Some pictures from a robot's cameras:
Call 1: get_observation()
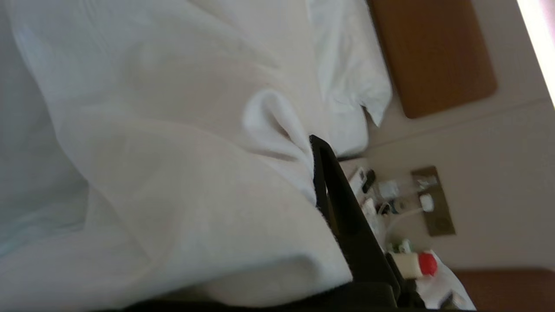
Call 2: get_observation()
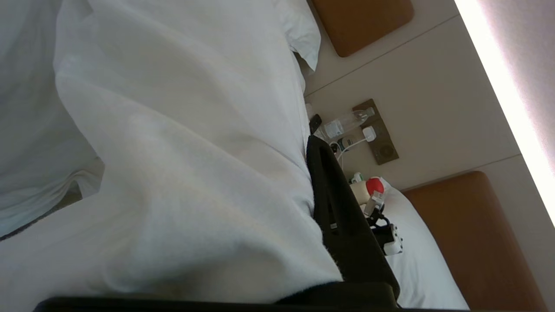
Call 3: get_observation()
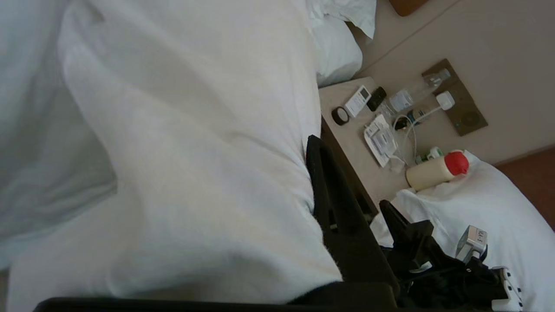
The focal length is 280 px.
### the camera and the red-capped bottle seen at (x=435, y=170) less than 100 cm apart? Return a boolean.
true

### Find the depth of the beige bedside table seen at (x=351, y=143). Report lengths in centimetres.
77.5 cm

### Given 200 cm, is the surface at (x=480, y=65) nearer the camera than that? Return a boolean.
true

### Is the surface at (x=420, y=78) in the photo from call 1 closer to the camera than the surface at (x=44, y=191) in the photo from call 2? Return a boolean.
false

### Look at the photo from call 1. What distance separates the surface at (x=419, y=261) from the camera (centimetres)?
87.6 cm

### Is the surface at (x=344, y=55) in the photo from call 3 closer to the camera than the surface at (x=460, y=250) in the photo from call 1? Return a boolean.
true

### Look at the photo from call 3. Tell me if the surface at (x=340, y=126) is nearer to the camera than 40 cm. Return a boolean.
false

